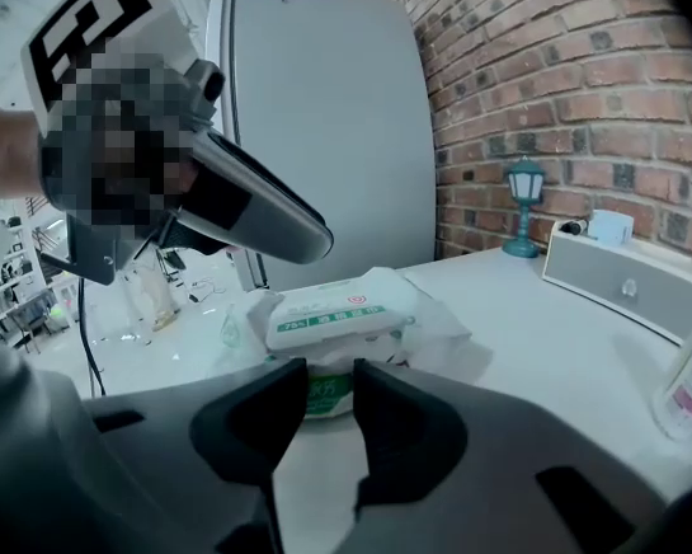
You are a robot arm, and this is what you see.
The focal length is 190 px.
[request] Depth-wise, point (394,314) or point (472,125): which comes first?
[reply] point (394,314)
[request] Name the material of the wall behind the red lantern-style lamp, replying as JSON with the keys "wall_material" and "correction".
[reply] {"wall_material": "brick", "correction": "The lantern-style lamp is teal, not red."}
[request] Is point (396,249) less than 40 centimetres away from where the picture was taken? Yes or no?
[reply] No.
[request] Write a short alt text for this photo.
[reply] Gripper reaching for a wipes pack on a white table
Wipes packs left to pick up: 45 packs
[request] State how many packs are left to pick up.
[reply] 45 packs
[request] Please tell me whether point (391,186) or the wet wipes pack at (346,310) is farther from the camera.
[reply] point (391,186)
[request] How far is point (470,278) from where the picture was taken? (Unit: centimetres) Number only.
[reply] 25.6
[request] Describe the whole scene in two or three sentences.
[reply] A gripper with dark fingertips reaches toward a white and green pack of wipes on a white tabletop, while another gripper device is held above it at the upper left. Behind the table are a large plain grey panel and a brick wall, with a small teal lantern-style lamp in front of the bricks. A grey-fronted box with a light blue item on top sits at the right.
